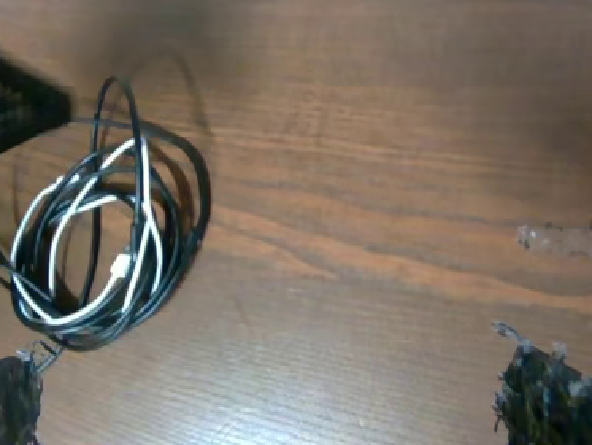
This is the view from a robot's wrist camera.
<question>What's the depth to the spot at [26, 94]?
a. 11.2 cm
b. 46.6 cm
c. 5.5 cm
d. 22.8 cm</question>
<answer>d</answer>
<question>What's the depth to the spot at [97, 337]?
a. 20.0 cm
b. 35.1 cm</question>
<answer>b</answer>
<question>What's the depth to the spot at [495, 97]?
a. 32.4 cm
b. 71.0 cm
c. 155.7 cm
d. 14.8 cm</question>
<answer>a</answer>
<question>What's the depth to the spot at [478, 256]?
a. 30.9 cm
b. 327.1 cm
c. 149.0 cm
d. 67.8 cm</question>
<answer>a</answer>
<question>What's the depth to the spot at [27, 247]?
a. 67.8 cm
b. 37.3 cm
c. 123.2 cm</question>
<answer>b</answer>
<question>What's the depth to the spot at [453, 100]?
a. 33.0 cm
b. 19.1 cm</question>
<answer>a</answer>
